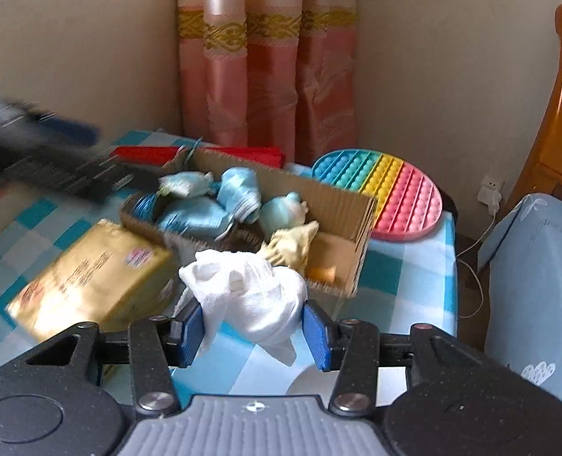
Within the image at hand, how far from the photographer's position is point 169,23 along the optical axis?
1.748 ft

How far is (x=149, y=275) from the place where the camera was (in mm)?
251

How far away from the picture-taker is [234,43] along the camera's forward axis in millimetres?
467

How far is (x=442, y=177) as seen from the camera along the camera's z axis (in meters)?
1.077

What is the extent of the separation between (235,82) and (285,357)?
0.485m

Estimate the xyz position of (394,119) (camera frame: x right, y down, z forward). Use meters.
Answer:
(0.382, -0.360, 1.020)

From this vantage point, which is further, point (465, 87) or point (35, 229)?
point (465, 87)

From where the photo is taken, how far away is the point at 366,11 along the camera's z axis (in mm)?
828

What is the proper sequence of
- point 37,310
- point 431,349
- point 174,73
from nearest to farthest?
point 431,349 < point 37,310 < point 174,73

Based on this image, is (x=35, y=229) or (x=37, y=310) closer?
(x=37, y=310)

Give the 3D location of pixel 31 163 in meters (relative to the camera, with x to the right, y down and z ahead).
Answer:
(-0.108, -0.029, 0.113)

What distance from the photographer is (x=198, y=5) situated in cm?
50.3

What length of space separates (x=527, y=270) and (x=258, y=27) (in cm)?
81.5

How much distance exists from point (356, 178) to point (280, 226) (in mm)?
180

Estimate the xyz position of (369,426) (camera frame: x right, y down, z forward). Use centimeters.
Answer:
(1.6, 3.5, 4.9)

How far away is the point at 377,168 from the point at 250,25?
0.343m

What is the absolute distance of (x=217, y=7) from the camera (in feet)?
1.402

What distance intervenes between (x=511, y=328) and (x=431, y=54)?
79.4 cm

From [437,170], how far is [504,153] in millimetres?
261

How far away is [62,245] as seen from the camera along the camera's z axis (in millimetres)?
337

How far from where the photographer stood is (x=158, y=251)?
0.269 meters

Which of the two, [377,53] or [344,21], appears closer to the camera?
[344,21]

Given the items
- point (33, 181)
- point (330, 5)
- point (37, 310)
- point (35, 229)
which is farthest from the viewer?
point (330, 5)
